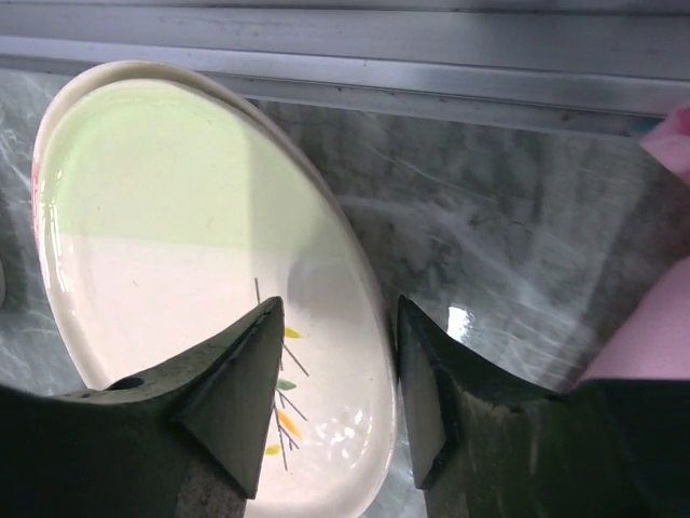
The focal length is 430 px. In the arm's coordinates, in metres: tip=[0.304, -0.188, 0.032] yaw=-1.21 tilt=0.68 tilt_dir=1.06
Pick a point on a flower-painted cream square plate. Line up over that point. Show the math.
Flower-painted cream square plate: at (180, 213)
Going straight down, the gripper lands at: (350, 299)
Error right in the image ≈ -0.080 m
Error up in the image ≈ 0.024 m
Image right, in the arm's axes = (cos(yaw), sin(yaw)) = (cos(-1.21), sin(-1.21)) = (0.353, -0.936)
Image up, in the arm's axes = (-sin(yaw), cos(yaw)) = (0.936, 0.353)
Move = error right × image right + error up × image up = -0.080 × (0.353, -0.936) + 0.024 × (0.936, 0.353) = (-0.006, 0.083) m
Goal = tip + move = (0.304, -0.188) + (-0.006, 0.083) = (0.298, -0.105) m
Distance to move = √((-0.006)² + 0.083²) = 0.083 m
Lined up before moving (within 0.02 m)? 0.083 ≥ 0.02, so no
